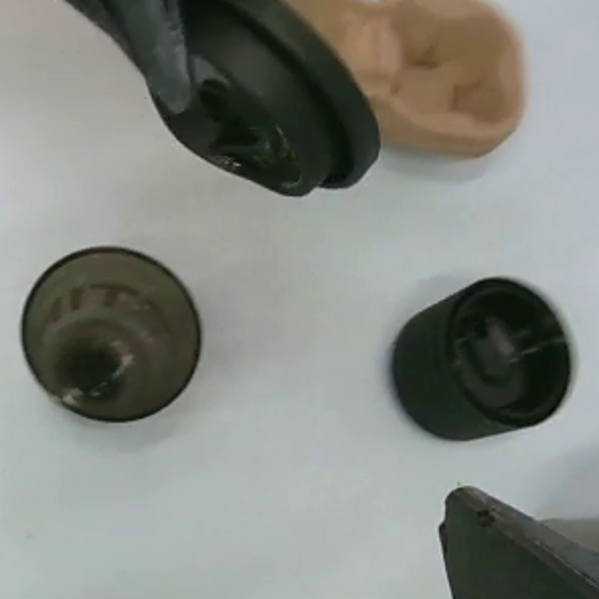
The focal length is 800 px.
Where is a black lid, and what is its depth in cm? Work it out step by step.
Pixel: (480, 361)
Endpoints: (393, 380), (566, 338)
Size in pixels = √((566 - 393)² + (380 - 338)²) = 178 px
Actual size ≈ 10.3 cm
Distance from the camera = focal length · actual size / size in pixels = 800 · 10.3 / 178 = 46.3 cm
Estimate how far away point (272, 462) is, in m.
0.487
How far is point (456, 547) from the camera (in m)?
0.144
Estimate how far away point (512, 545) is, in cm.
11.5
